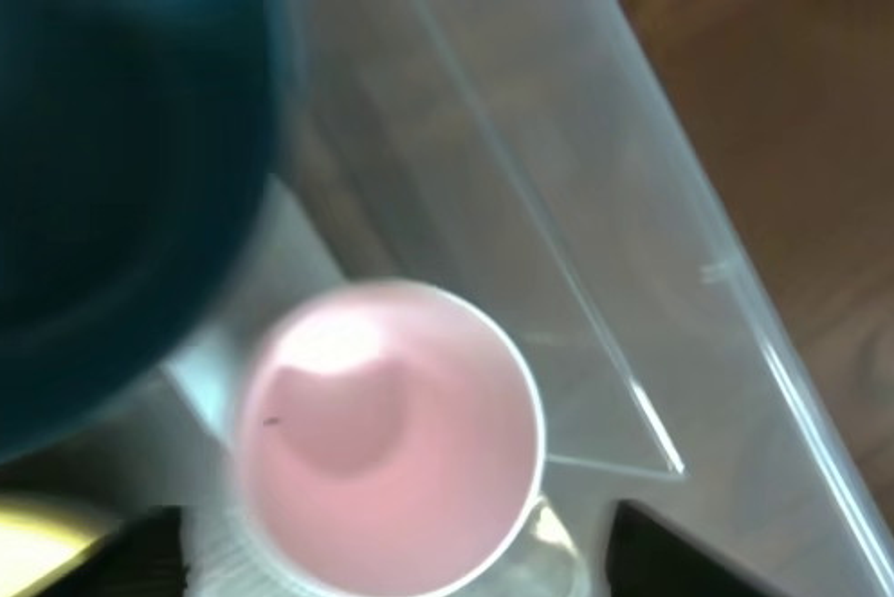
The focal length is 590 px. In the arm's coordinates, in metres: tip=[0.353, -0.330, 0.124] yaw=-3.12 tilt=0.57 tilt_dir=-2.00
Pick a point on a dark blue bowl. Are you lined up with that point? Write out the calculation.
Dark blue bowl: pixel (40, 137)
Spot straight below the gripper: (287, 433)
Error right in the image: about -0.080 m
Error up in the image: about 0.095 m
Image right, in the arm's axes = (cos(yaw), sin(yaw)) = (cos(-3.12), sin(-3.12)) = (-1.000, -0.022)
Image up, in the arm's axes = (-sin(yaw), cos(yaw)) = (0.022, -1.000)
Move = error right * image right + error up * image up = -0.080 * (-1.000, -0.022) + 0.095 * (0.022, -1.000) = (0.082, -0.093) m
New position = tip + move = (0.353, -0.330) + (0.082, -0.093) = (0.435, -0.423) m
Length of the move = sqrt(0.082^2 + (-0.093)^2) = 0.124 m
Lined up (within 0.02 m)? 0.124 >= 0.02, so no
